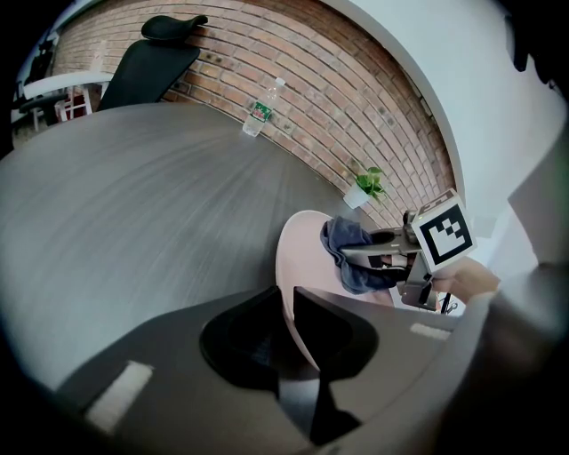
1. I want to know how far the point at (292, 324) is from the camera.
~94 mm
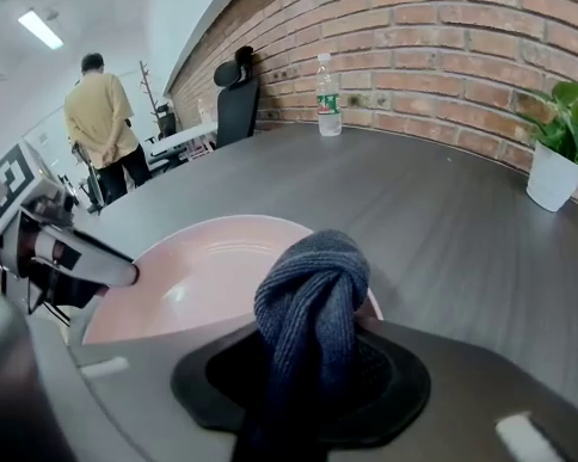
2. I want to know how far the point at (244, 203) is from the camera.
~280 mm
